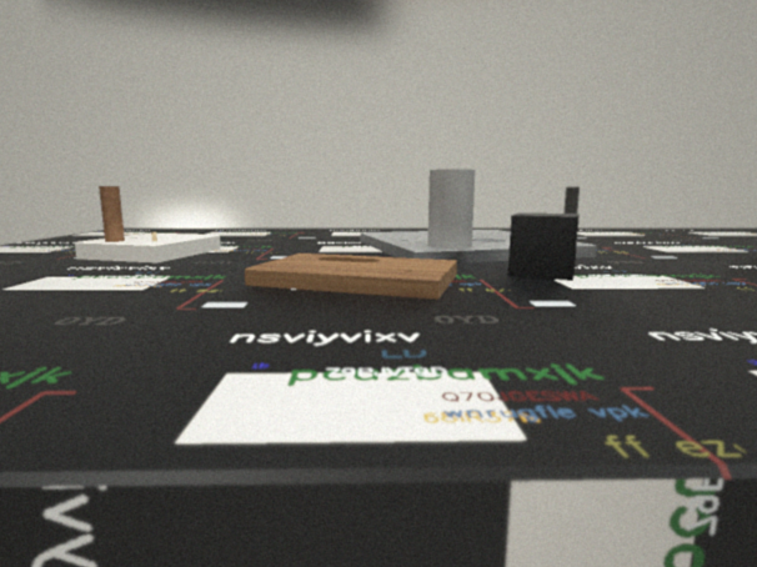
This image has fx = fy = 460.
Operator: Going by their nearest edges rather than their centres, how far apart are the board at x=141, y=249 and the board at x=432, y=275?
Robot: Roughly 11.6 cm.
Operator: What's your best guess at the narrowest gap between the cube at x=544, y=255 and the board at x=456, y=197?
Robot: Roughly 3.0 cm.
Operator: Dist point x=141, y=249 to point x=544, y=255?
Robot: Roughly 30.4 cm.
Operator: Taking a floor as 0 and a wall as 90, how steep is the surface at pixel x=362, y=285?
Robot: Roughly 90 degrees.
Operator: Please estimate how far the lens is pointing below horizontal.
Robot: Roughly 11 degrees.
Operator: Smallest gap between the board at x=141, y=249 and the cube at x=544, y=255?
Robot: Roughly 26.9 cm.
